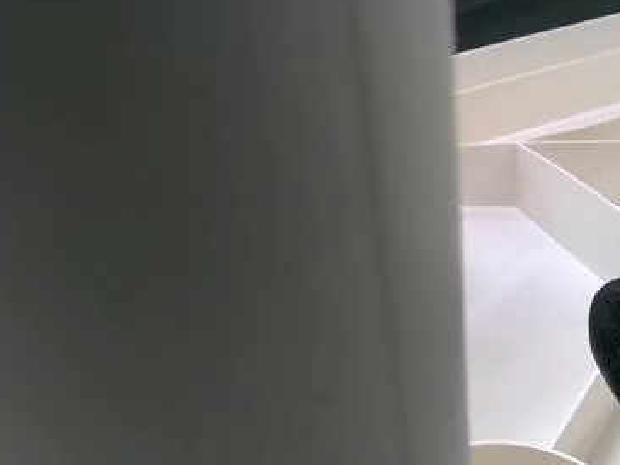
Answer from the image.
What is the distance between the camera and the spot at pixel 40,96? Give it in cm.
The depth is 4.5cm.
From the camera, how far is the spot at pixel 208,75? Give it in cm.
Approximately 4.6cm.
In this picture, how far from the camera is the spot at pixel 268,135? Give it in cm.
Roughly 4.9cm from the viewpoint.
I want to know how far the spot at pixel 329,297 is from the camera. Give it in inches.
About 2.1in.
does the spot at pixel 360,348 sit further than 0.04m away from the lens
yes
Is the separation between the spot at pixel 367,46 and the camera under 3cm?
no
